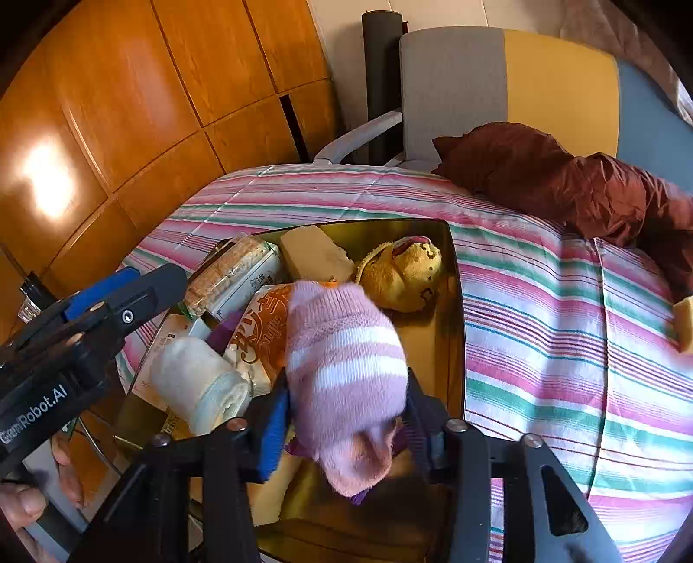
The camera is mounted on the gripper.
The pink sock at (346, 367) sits 3.7 inches from the camera.
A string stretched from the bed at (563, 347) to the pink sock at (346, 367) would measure 8.1 inches.
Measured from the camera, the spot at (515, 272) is 8.9 inches away.
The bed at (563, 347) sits 6.8 inches from the camera.
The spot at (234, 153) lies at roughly 32.2 inches from the camera.
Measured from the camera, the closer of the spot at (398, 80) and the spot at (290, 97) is the spot at (398, 80).
